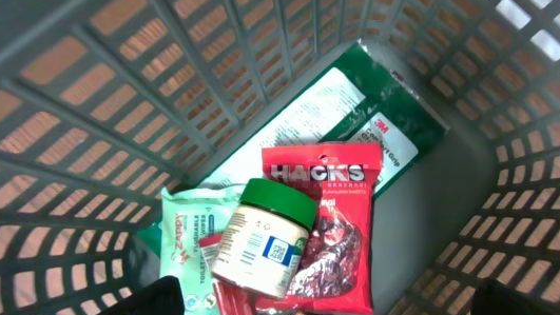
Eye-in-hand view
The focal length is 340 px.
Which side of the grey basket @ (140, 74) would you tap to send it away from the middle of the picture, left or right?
right
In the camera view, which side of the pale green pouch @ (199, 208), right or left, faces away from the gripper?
left
